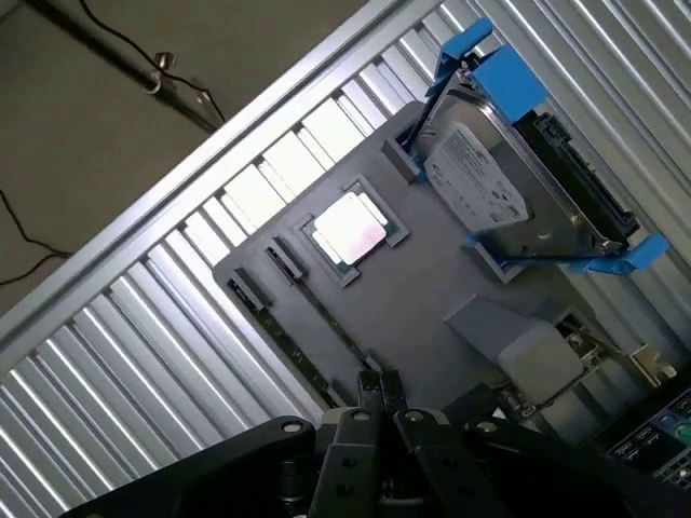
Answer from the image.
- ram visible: yes
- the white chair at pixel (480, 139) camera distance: no white chair in this image
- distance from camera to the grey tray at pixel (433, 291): 321 mm
